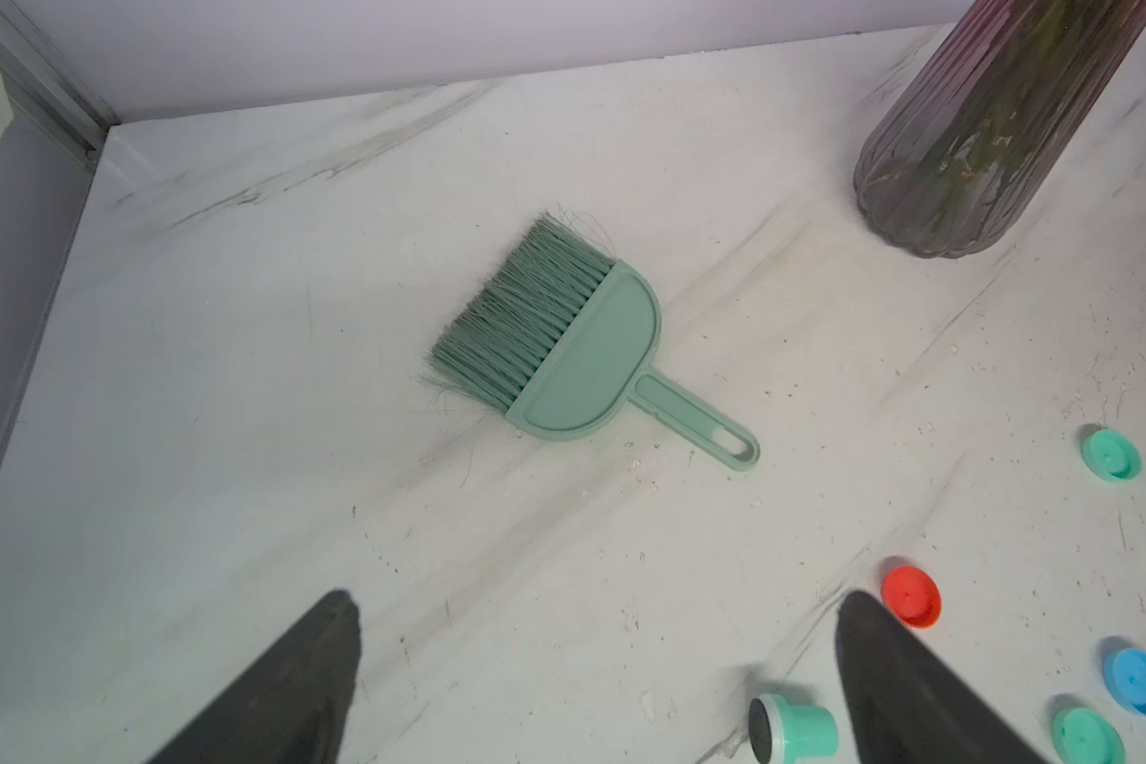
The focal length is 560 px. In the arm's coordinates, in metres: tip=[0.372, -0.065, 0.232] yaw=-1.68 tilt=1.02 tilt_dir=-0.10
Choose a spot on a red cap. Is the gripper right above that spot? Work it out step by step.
Red cap: at (910, 592)
Spot straight below the gripper: (610, 659)
Gap right in the image ≈ 0.154 m
Gap up in the image ≈ 0.028 m
Image right, in the arm's axes = (cos(yaw), sin(yaw)) = (cos(-1.68), sin(-1.68)) = (-0.109, -0.994)
Image up, in the arm's axes = (-sin(yaw), cos(yaw)) = (0.994, -0.109)
Move = gap right × image right + gap up × image up = 0.154 × (-0.109, -0.994) + 0.028 × (0.994, -0.109) = (0.011, -0.156) m
New position = tip + move = (0.372, -0.065) + (0.011, -0.156) = (0.383, -0.221) m
Distance to move = √(0.011² + (-0.156)²) = 0.156 m
Lined up (within 0.02 m)? 0.156 ≥ 0.02, so no
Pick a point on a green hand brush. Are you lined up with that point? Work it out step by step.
Green hand brush: at (548, 348)
Spot straight below the gripper: (610, 659)
Gap right in the image ≈ -0.037 m
Gap up in the image ≈ 0.154 m
Image right, in the arm's axes = (cos(yaw), sin(yaw)) = (cos(-1.68), sin(-1.68)) = (-0.109, -0.994)
Image up, in the arm's axes = (-sin(yaw), cos(yaw)) = (0.994, -0.109)
Move = gap right × image right + gap up × image up = -0.037 × (-0.109, -0.994) + 0.154 × (0.994, -0.109) = (0.157, 0.020) m
New position = tip + move = (0.372, -0.065) + (0.157, 0.020) = (0.529, -0.045) m
Distance to move = √(0.157² + 0.020²) = 0.158 m
Lined up (within 0.02 m)? 0.158 ≥ 0.02, so no
